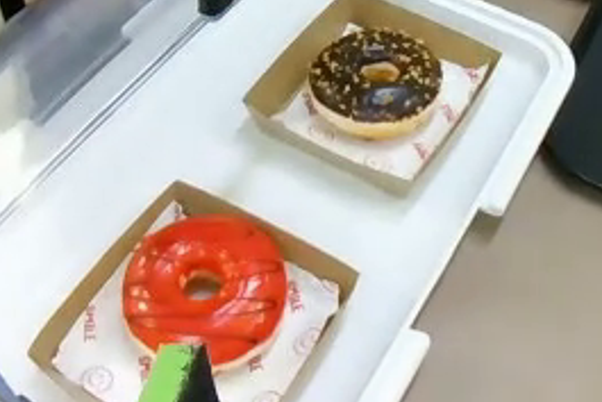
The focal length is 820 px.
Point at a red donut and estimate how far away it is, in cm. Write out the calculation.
Position in the image: (207, 273)
Edge pixels: (130, 265), (283, 310)
Size in pixels = sqrt((283 - 130)^2 + (310 - 265)^2) = 159 px
Physical size ≈ 9.0 cm
Distance from the camera = focal length * physical size / size in pixels = 820 * 9.0 / 159 = 46.4 cm
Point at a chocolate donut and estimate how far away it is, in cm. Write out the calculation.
Position in the image: (375, 80)
Edge pixels: (315, 63), (435, 103)
Size in pixels = sqrt((435 - 315)^2 + (103 - 63)^2) = 126 px
Physical size ≈ 8.9 cm
Distance from the camera = focal length * physical size / size in pixels = 820 * 8.9 / 126 = 57.9 cm
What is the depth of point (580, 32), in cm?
65.6
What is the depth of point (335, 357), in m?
0.448
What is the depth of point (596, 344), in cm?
47.7
